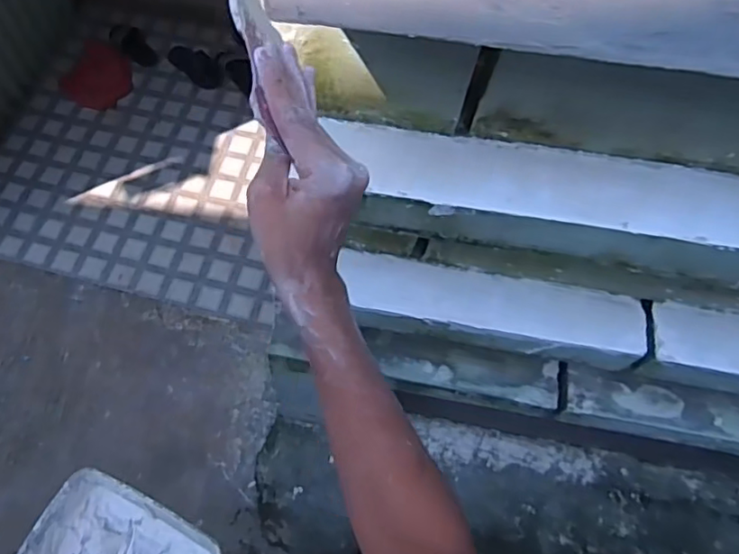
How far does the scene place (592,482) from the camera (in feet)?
5.213

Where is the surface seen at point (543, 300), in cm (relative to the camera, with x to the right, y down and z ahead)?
(24.8, 3.5, 90.9)

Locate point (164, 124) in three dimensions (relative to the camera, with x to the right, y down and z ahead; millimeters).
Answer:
(-772, -566, 2052)

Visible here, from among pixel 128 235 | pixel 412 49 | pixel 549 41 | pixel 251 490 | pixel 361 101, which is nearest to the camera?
pixel 549 41

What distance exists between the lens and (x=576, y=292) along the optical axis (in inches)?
36.09

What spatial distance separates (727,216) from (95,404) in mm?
1530

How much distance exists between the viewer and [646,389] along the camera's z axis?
115.5cm

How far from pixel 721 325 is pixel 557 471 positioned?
79.4 centimetres

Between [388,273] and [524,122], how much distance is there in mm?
330

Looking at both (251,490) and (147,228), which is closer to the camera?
(251,490)

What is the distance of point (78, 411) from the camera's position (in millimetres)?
1548

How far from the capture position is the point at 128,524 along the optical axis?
535 mm

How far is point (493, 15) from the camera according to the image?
0.413 m

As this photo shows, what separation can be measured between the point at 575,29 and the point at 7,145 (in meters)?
2.084

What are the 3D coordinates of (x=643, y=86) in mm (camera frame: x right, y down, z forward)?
(250, -179, 588)

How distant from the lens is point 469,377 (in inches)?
44.86

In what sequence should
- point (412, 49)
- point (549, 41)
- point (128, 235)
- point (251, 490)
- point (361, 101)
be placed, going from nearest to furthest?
point (549, 41), point (412, 49), point (361, 101), point (251, 490), point (128, 235)

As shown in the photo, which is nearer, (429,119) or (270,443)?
(429,119)

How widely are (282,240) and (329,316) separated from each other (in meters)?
0.062

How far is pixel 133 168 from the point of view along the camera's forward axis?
6.403 ft

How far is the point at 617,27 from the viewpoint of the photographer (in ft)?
1.351

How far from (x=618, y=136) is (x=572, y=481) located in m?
1.185

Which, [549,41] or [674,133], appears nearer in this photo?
[549,41]
